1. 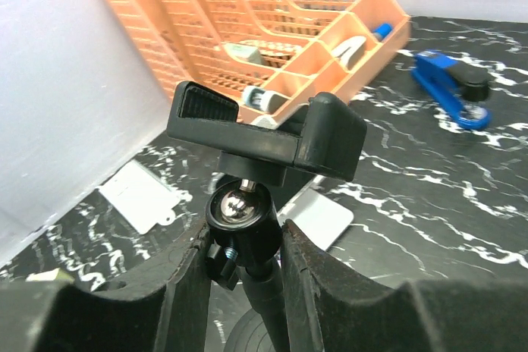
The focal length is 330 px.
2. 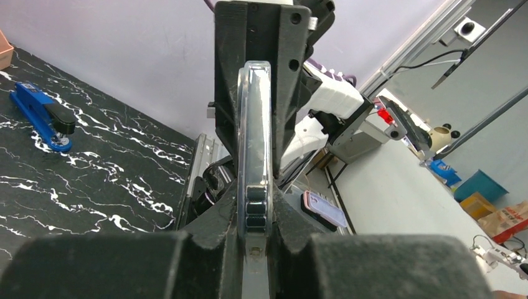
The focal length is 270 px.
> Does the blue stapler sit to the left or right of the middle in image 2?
Left
